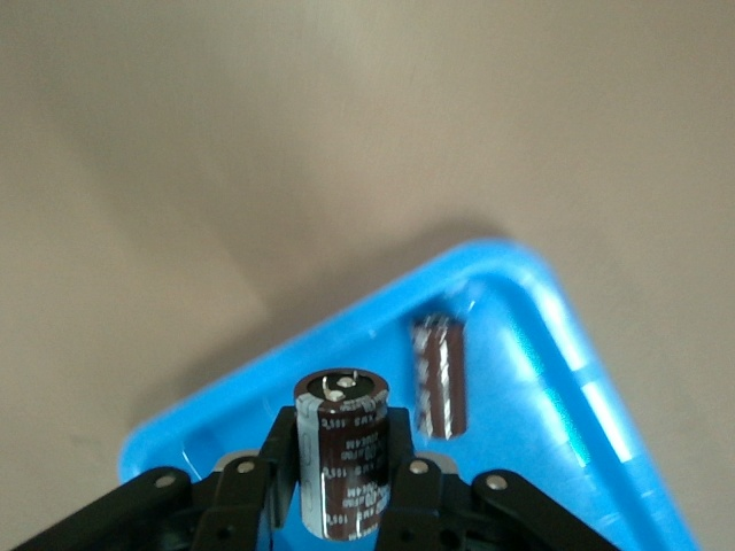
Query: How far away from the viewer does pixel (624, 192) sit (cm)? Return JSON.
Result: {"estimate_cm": 23.1}
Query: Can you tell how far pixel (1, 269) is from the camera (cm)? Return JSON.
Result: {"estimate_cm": 26.3}
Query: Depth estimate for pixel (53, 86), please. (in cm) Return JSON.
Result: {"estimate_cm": 24.1}
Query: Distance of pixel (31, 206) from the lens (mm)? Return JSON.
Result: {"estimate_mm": 255}
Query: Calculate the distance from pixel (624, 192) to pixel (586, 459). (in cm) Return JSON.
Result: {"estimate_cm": 15.3}
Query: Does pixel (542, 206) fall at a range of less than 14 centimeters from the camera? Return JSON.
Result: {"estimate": false}
